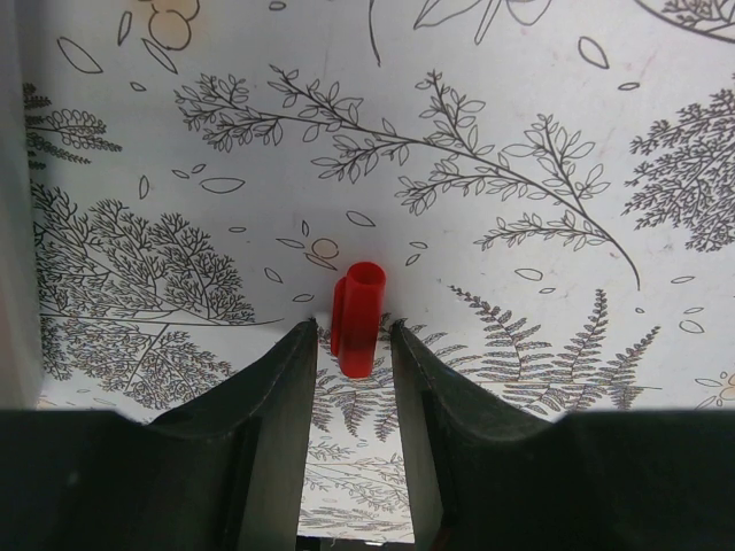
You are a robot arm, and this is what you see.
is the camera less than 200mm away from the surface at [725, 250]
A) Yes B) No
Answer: A
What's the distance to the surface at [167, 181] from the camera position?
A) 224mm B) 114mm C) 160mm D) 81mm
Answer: B
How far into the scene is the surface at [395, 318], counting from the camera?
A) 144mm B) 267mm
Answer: A
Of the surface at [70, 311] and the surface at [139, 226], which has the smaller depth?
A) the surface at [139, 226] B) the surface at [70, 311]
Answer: A
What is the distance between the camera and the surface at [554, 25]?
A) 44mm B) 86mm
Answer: B
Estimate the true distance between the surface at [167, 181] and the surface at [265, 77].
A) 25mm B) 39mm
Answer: B
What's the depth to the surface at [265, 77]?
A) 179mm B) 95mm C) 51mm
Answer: B
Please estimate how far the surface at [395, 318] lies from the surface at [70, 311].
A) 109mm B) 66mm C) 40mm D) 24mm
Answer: A
